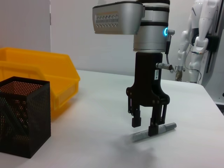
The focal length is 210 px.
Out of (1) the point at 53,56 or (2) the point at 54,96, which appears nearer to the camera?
(2) the point at 54,96

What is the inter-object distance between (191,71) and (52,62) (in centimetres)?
156.3

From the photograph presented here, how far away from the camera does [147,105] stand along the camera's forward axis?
1.137ft

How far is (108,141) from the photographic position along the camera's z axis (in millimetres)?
405

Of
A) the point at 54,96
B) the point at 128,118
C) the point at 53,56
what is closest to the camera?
the point at 54,96

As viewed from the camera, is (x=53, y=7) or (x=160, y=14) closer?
(x=160, y=14)

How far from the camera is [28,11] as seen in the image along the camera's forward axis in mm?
681

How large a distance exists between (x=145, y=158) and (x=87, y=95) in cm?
29.5

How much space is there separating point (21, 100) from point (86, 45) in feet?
1.85

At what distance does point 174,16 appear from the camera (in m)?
2.36

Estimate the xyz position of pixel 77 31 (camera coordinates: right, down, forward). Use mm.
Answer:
(-124, -209, 833)

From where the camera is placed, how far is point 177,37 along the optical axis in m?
2.42

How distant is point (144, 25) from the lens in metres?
0.31

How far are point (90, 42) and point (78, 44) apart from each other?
49 millimetres

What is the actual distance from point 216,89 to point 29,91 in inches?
77.29

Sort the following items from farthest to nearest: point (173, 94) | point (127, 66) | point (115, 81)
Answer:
point (127, 66), point (115, 81), point (173, 94)

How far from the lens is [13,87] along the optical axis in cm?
38.7

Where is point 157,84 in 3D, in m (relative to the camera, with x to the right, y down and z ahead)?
(0.077, 0.000, 0.340)

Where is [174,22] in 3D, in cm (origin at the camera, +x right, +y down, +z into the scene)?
(72.2, -69.2, 238.5)

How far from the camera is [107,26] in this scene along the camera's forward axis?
309 mm

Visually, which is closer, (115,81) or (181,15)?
(115,81)

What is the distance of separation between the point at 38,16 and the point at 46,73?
280 millimetres

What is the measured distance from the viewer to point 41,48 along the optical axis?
2.585 feet
